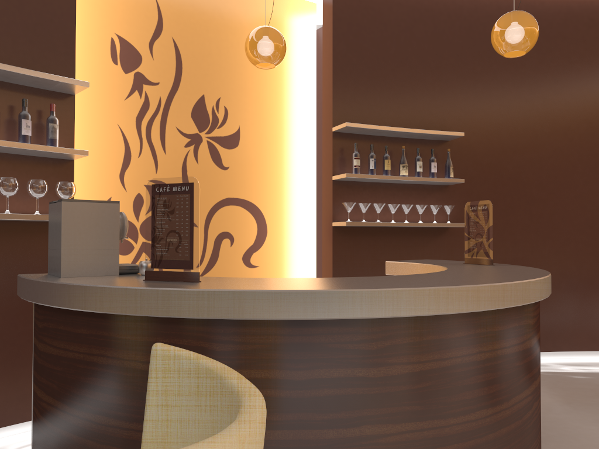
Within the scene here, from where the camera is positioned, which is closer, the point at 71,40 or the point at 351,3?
the point at 71,40

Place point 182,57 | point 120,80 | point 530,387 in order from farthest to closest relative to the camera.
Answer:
point 182,57 → point 120,80 → point 530,387

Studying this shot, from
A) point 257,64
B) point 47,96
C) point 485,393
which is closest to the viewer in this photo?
point 485,393

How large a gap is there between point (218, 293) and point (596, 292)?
4977 millimetres

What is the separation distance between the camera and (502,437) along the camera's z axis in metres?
2.08

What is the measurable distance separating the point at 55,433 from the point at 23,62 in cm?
237

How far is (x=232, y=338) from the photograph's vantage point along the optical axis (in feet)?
5.86

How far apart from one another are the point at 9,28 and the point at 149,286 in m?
2.41

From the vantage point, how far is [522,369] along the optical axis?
7.28ft

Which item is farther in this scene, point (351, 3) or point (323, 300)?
point (351, 3)

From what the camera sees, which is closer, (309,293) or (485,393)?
(309,293)

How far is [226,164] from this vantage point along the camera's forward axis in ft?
16.4

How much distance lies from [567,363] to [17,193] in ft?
16.9

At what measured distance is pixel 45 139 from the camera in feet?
11.2

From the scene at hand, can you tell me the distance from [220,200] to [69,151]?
1.84 metres

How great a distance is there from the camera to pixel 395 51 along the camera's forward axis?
5019mm

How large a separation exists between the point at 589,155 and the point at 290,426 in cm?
496

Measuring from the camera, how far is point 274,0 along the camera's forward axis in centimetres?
531

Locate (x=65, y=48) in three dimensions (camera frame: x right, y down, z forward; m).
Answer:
(-1.58, -1.19, 3.50)

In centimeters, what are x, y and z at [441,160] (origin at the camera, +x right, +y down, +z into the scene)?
(141, -64, 515)

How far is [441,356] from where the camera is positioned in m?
1.91

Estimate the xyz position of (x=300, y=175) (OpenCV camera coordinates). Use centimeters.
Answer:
(1, -52, 544)

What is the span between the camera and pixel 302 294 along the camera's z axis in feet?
5.68
